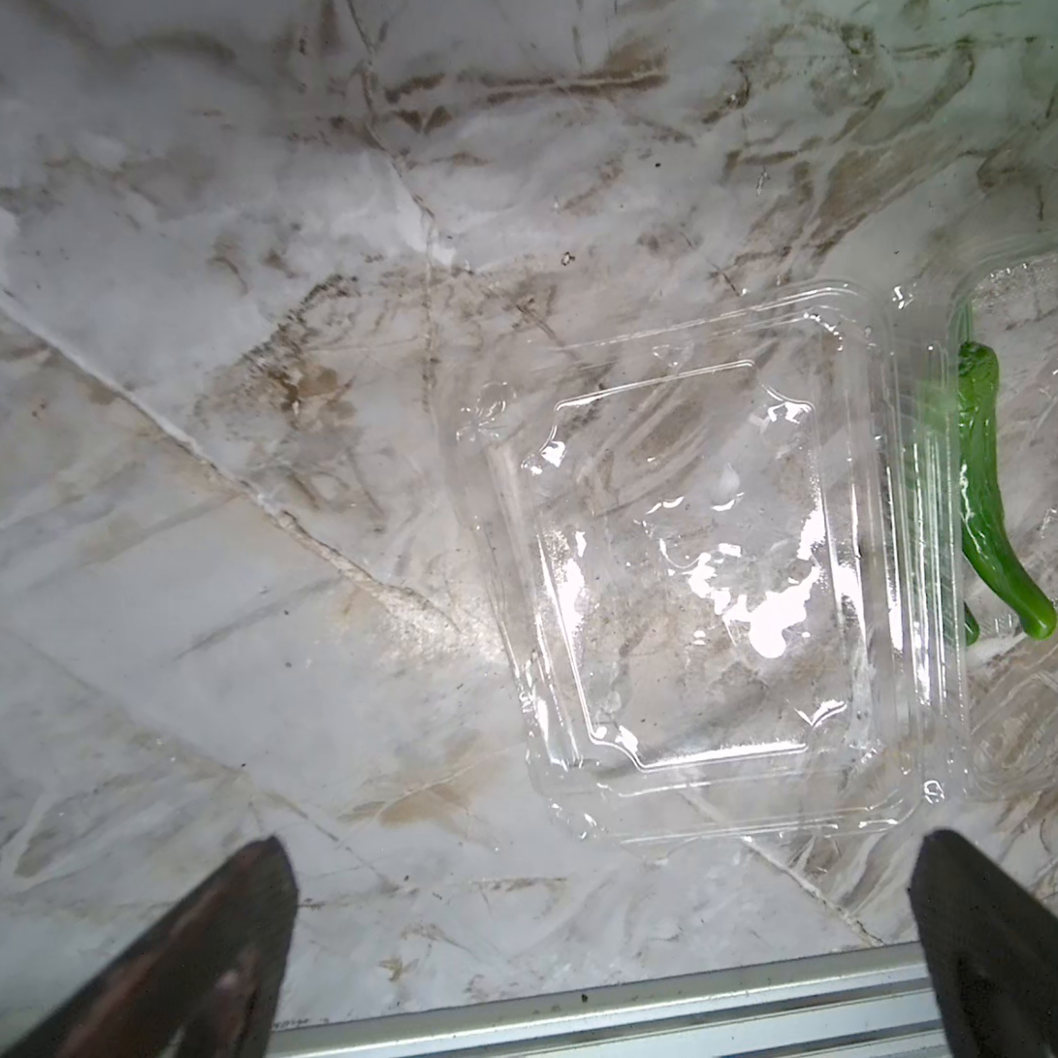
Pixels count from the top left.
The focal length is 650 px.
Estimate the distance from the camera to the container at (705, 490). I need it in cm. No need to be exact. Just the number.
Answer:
23
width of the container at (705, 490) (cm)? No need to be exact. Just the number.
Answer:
18
